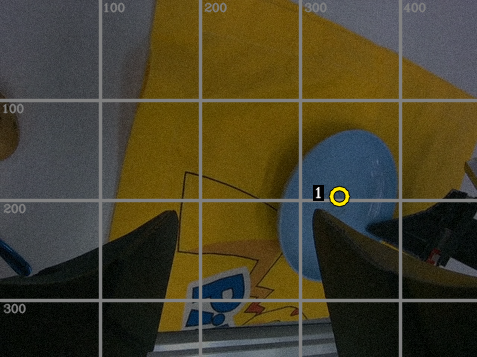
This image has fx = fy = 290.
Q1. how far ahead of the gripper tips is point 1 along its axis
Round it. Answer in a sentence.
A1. I'd say 15 centimetres.

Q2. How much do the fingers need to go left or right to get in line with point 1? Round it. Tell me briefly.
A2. 13 centimetres right to line up with point 1.

